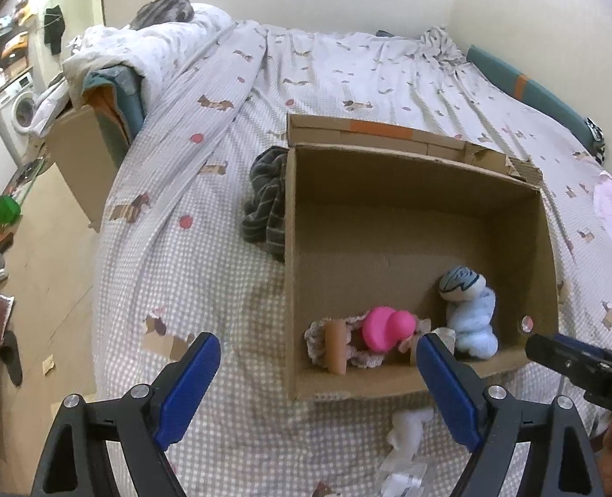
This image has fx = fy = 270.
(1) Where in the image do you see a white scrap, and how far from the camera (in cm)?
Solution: (403, 440), 18.9 cm
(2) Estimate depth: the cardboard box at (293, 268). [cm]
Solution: 18.5 cm
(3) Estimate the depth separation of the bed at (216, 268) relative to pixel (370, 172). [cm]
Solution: 7.8 cm
